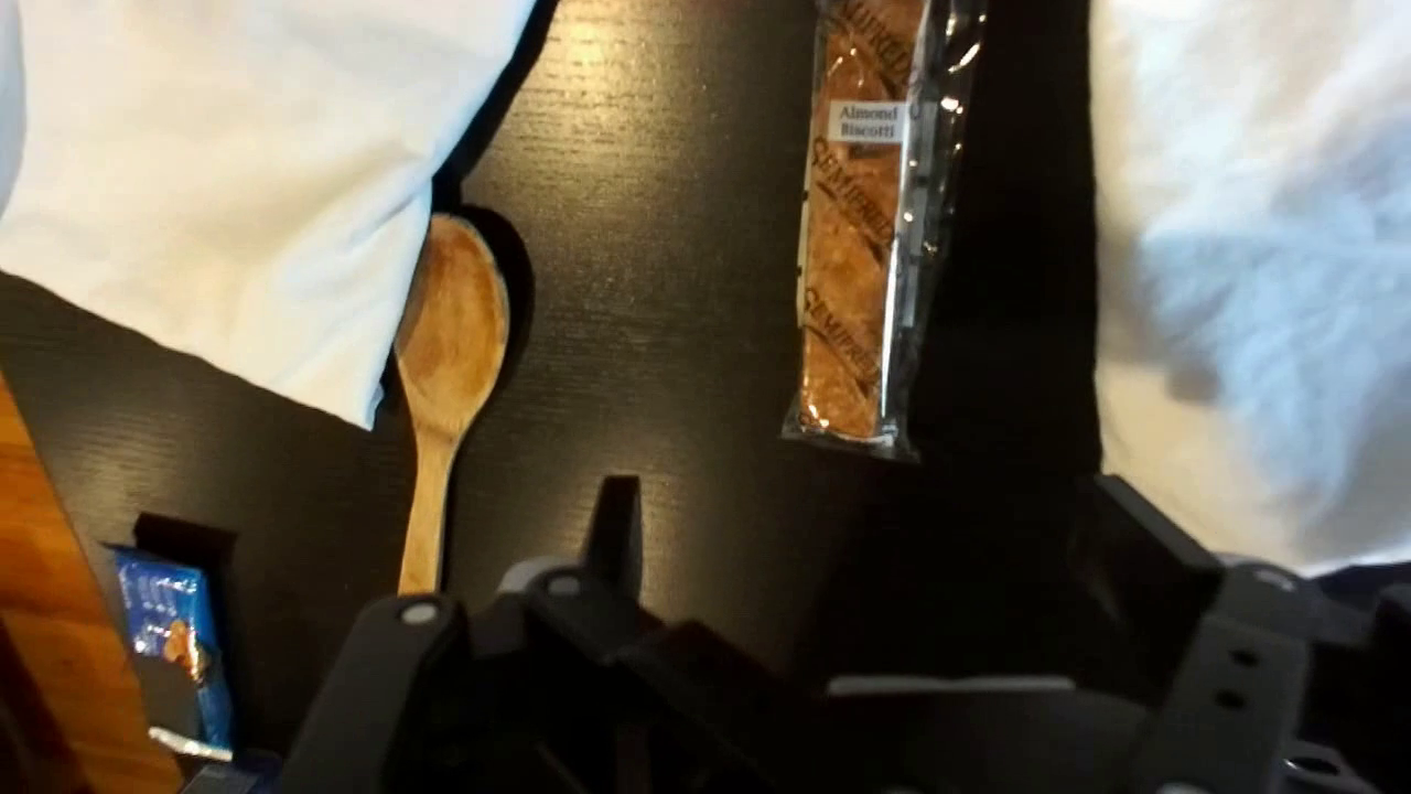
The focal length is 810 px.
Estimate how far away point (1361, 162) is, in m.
0.200
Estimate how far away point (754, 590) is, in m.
0.319
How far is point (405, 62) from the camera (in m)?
0.231
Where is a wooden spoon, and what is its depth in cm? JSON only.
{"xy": [451, 321], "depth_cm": 28.6}
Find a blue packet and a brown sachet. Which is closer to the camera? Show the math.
Blue packet: pixel (176, 645), depth ≈ 39.5 cm
Brown sachet: pixel (855, 253), depth ≈ 23.0 cm
Depths: 23.0 < 39.5
Closer: brown sachet
